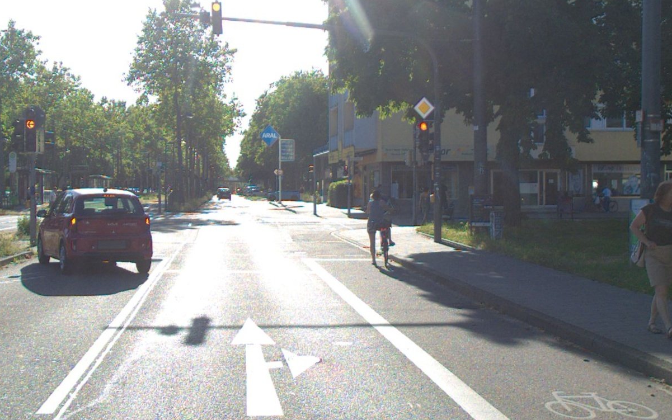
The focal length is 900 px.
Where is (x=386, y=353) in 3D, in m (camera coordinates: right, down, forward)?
(0.49, 1.31, 8.71)

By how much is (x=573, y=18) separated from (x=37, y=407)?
853 inches

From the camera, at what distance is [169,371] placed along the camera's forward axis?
25.5ft

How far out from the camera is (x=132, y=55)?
61321mm

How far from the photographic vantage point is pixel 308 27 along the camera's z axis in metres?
24.0

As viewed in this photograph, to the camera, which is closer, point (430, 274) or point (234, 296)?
point (234, 296)

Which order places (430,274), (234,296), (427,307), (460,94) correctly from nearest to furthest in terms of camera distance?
(427,307)
(234,296)
(430,274)
(460,94)

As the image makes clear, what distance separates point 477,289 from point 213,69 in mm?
51698

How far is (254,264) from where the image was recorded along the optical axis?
18367mm

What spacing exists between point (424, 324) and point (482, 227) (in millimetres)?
14877

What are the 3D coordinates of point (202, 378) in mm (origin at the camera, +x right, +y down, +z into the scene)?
(-1120, 1344, 7542)

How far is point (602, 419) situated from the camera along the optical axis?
6296mm

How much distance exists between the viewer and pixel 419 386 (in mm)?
7341

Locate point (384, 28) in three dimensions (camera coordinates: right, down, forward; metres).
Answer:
(1.36, -4.87, 25.42)

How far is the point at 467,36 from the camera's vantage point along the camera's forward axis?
2881cm

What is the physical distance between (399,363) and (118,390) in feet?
8.75

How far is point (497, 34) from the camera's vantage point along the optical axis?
1107 inches

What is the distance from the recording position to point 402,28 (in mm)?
26013

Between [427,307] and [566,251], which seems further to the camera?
[566,251]

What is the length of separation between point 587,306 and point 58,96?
69234 millimetres

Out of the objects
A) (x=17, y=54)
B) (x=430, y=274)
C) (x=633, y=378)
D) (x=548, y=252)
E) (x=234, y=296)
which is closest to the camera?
(x=633, y=378)

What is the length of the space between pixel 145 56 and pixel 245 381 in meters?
55.7

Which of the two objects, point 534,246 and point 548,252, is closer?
point 548,252
